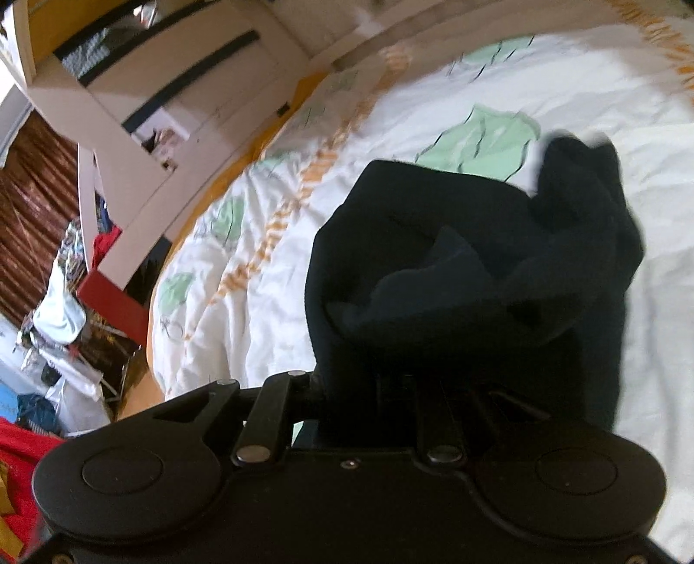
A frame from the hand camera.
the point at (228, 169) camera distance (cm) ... 97.0
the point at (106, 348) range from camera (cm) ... 182.3
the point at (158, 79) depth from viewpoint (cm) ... 78.2
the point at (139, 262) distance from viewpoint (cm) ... 82.6
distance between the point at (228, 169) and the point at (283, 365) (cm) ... 84.4
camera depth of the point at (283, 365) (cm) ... 35.5
